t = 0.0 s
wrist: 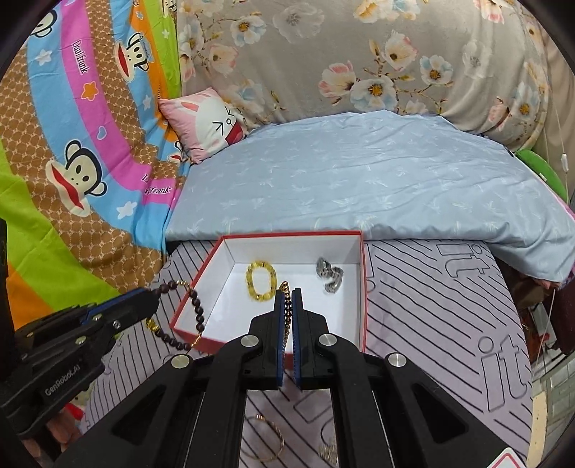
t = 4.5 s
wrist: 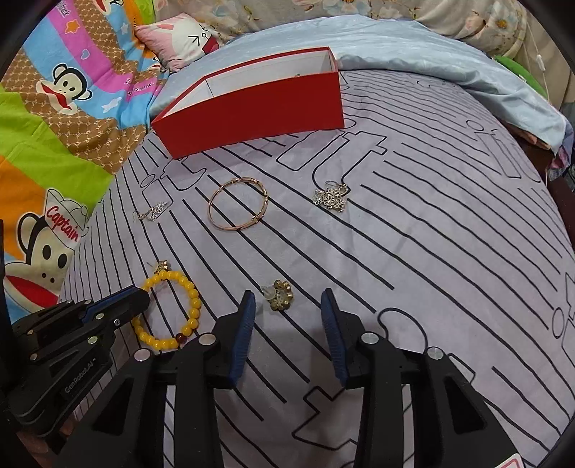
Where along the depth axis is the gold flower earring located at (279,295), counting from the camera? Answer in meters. 0.135 meters.
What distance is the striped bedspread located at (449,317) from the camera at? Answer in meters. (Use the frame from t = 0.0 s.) 0.230 meters.
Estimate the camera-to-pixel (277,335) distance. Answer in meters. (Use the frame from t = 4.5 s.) 0.127 meters.
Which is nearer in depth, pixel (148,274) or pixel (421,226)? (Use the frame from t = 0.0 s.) Pixel (421,226).
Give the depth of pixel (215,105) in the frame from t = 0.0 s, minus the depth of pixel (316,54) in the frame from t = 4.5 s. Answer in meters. 0.598 meters.
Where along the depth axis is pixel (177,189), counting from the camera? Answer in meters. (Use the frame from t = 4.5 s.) 0.226 meters.
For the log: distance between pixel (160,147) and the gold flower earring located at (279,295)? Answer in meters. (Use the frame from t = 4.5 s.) 0.335 meters.
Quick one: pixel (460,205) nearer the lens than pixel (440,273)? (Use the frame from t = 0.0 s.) No.
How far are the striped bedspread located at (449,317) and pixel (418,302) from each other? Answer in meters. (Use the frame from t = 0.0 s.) 0.051 meters.
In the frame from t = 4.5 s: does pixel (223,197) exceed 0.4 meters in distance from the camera No.
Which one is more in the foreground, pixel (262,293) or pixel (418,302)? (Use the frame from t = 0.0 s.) Pixel (418,302).
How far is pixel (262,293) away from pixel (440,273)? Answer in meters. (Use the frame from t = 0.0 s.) 0.284 meters.
